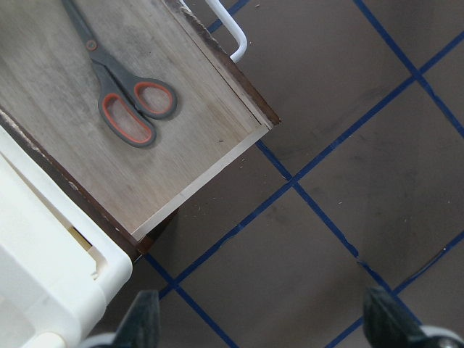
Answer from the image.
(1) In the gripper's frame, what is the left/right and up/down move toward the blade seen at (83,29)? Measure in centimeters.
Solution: left 17.6 centimetres, up 19.1 centimetres
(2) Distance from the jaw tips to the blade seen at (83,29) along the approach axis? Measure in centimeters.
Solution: 22.6 centimetres
